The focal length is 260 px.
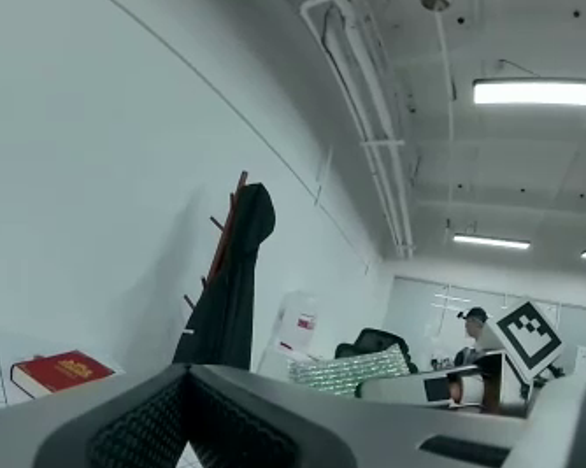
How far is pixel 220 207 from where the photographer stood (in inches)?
53.22

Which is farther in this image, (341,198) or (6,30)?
(341,198)

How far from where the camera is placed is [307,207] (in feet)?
7.606

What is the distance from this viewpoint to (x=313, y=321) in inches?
78.96

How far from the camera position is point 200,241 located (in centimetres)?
124.9

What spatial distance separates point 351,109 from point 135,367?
7.476ft

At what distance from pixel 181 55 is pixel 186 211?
0.762 meters

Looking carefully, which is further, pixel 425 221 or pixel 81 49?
pixel 425 221

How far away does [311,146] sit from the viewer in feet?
7.513

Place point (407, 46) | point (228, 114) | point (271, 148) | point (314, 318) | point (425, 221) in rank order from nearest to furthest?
point (228, 114) → point (271, 148) → point (314, 318) → point (407, 46) → point (425, 221)

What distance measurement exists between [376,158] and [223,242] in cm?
208.4

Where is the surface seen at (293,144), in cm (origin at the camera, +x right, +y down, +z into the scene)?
(2.8, -67.4, 202.2)

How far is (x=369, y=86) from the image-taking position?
1.861m

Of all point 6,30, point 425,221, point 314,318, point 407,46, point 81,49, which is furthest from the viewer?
point 425,221

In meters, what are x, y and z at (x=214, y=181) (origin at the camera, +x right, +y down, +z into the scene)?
(-0.386, -0.273, 1.303)

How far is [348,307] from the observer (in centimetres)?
386.2

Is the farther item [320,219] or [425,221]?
[425,221]

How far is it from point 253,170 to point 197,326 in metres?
1.003

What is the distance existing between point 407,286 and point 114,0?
6.117m

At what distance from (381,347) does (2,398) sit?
69.52 inches

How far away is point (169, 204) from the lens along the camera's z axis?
1058mm

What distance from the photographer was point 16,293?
516 mm

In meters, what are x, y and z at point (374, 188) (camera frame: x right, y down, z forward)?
(1.335, -0.724, 4.501)
